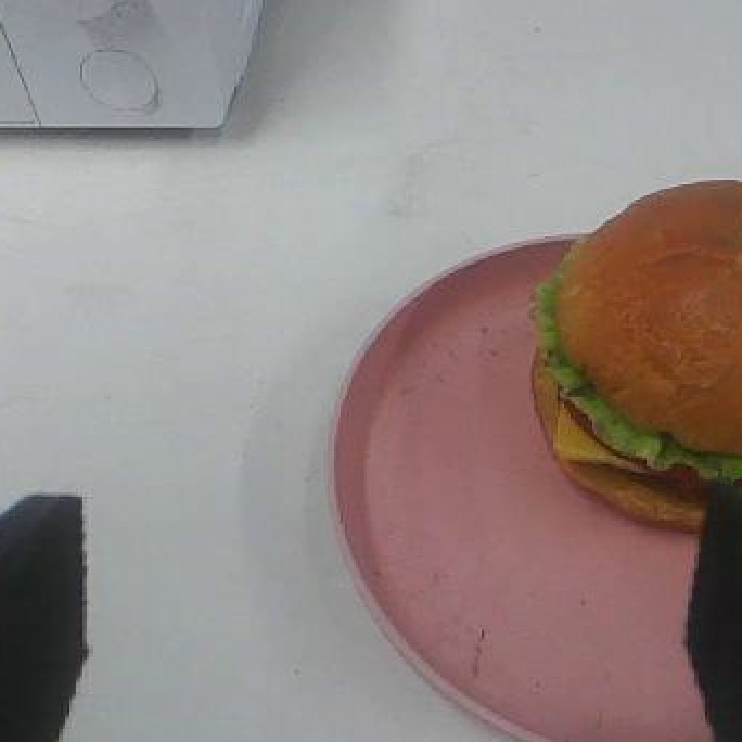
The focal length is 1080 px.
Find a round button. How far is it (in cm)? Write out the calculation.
Pixel: (116, 79)
Edge pixels: (81, 80), (155, 80)
Span in the image = 155 - 81 = 74 px
Real span ~ 3.5 cm
Depth = focal length * real span / span in the image = 1080 * 3.5 / 74 = 51.1 cm
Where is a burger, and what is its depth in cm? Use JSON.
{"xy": [719, 324], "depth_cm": 32.9}
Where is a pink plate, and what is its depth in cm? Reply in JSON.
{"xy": [526, 595], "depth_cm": 37.2}
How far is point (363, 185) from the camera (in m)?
0.520
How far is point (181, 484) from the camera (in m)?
0.411
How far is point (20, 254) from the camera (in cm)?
50.1
